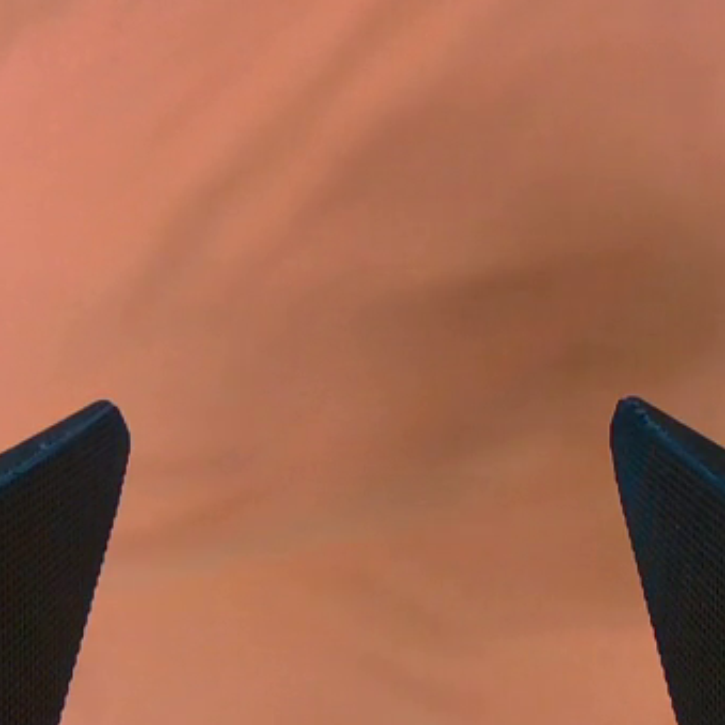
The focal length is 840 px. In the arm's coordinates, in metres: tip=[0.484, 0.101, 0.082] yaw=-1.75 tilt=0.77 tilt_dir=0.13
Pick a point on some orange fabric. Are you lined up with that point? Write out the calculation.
Orange fabric: at (418, 127)
Spot straight below the gripper: (446, 350)
Error right in the image ≈ -0.006 m
Error up in the image ≈ 0.055 m
Image right, in the arm's axes = (cos(yaw), sin(yaw)) = (cos(-1.75), sin(-1.75)) = (-0.178, -0.984)
Image up, in the arm's axes = (-sin(yaw), cos(yaw)) = (0.984, -0.178)
Move = error right × image right + error up × image up = -0.006 × (-0.178, -0.984) + 0.055 × (0.984, -0.178) = (0.055, -0.004) m
New position = tip + move = (0.484, 0.101) + (0.055, -0.004) = (0.539, 0.097) m
Distance to move = √(0.055² + (-0.004)²) = 0.055 m
Lined up (within 0.02 m)? 0.055 ≥ 0.02, so no
